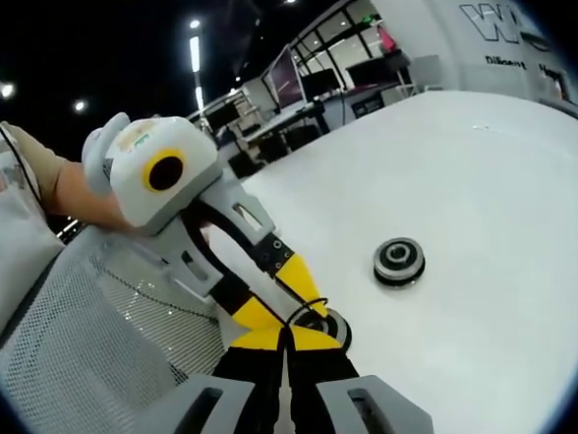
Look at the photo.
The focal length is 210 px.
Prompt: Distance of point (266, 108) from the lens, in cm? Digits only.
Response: 356.7

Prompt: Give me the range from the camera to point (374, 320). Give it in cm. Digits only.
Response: 13.1

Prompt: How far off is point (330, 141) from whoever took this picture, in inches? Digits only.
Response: 20.8

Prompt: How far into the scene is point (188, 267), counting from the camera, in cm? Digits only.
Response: 12.6

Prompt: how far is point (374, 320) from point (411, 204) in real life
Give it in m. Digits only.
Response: 0.142

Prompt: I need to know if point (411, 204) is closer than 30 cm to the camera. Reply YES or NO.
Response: YES.

